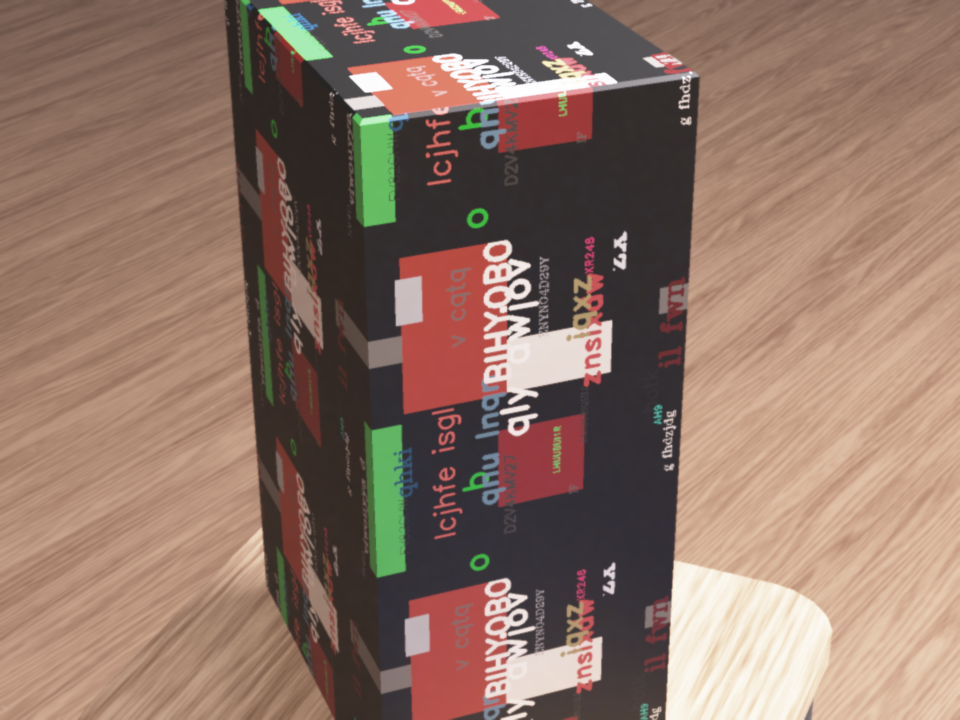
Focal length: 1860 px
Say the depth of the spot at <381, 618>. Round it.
0.37 m
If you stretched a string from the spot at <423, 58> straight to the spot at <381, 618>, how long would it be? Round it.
0.11 m
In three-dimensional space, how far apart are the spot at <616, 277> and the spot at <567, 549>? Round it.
0.06 m
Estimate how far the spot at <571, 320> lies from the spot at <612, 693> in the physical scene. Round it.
0.09 m
